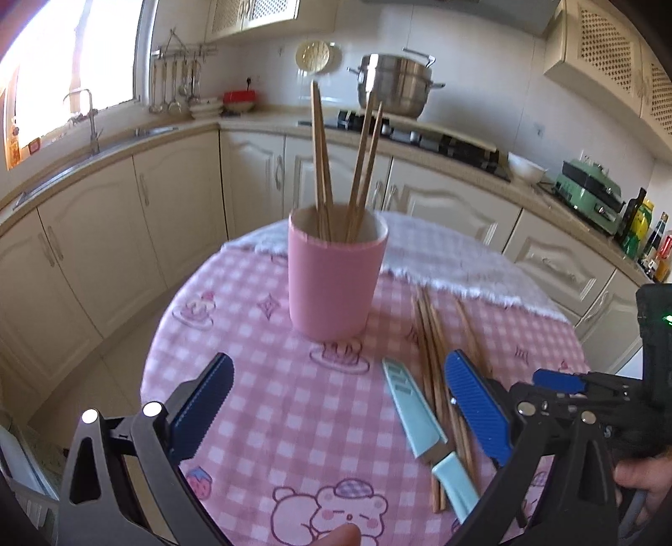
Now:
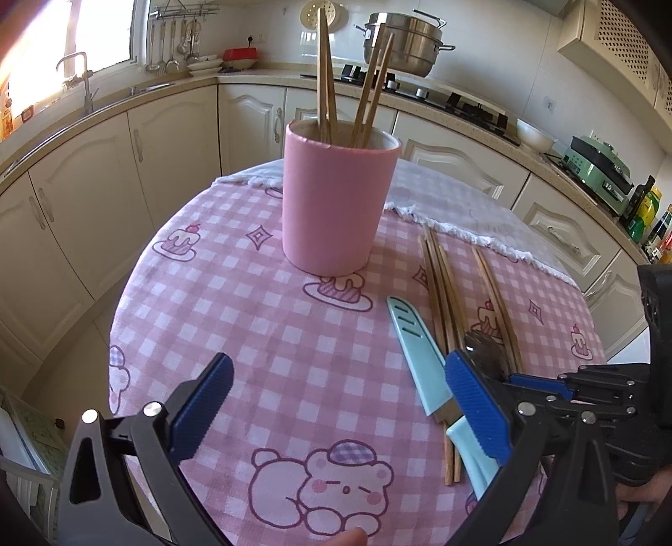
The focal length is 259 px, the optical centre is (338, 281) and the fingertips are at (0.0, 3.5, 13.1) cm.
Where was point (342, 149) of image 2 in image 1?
[338, 248]
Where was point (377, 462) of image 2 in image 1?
[374, 495]
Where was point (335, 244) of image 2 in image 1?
[335, 318]
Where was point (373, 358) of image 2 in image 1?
[370, 412]
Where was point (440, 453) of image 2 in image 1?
[427, 487]
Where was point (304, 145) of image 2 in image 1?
[305, 245]
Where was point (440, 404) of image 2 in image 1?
[427, 448]
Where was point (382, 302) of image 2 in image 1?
[378, 363]
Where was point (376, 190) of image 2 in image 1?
[369, 274]
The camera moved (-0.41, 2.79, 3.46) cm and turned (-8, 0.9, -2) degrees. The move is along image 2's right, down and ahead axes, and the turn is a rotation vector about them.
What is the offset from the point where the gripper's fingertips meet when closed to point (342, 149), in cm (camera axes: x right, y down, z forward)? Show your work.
Same point in image 1: (338, 248)
Lens distortion: too large to triangulate
Depth by eye ≈ 13.3 cm
Right of the camera ≈ 0.2 cm
Down from the camera ≈ -7.4 cm
Offset = (right, down, depth) − fingertips = (0.2, -7.4, 13.3) − (0.0, 3.5, 13.1) = (0.2, -10.9, 0.2) cm
Would closing now pinch that exact spot? no
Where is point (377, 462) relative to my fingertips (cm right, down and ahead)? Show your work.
Same point in image 1: (374, 495)
Lens distortion: too large to triangulate
Depth by eye ≈ 12.3 cm
Right of the camera ≈ 2.3 cm
Down from the camera ≈ 10.6 cm
Offset = (right, down, depth) − fingertips = (2.3, 10.6, 12.3) − (0.0, 3.5, 13.1) = (2.3, 7.1, -0.8) cm
Would closing now pinch that exact spot? no
